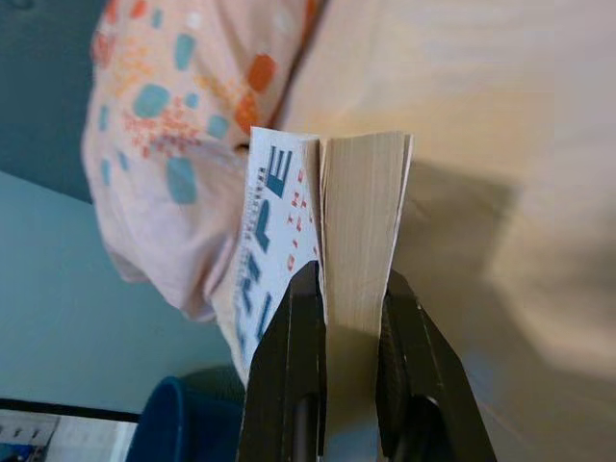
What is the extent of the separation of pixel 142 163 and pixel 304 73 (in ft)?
0.569

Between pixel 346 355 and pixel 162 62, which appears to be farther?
pixel 162 62

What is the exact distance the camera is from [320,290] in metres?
0.083

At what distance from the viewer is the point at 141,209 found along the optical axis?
321 millimetres

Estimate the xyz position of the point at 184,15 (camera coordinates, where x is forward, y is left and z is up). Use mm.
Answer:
(318, 103, 174)

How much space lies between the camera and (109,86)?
0.344 metres

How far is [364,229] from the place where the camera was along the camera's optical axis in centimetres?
7.7

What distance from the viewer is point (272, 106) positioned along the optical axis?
369 mm

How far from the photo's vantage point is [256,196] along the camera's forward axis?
217mm

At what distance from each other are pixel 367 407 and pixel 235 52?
30.9 centimetres

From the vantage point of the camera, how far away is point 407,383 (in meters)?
0.067

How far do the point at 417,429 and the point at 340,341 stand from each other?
2.1 centimetres

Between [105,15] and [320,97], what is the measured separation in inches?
9.92

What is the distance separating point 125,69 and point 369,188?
33.1cm

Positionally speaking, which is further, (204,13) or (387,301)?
(204,13)

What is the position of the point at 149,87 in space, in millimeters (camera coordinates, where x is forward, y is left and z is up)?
(320, 132, 115)

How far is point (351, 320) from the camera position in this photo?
78 mm

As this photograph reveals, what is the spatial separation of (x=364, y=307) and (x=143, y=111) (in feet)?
0.987

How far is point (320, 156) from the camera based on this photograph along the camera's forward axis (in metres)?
0.076

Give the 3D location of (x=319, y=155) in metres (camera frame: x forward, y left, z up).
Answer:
(0.077, -0.002, 0.014)
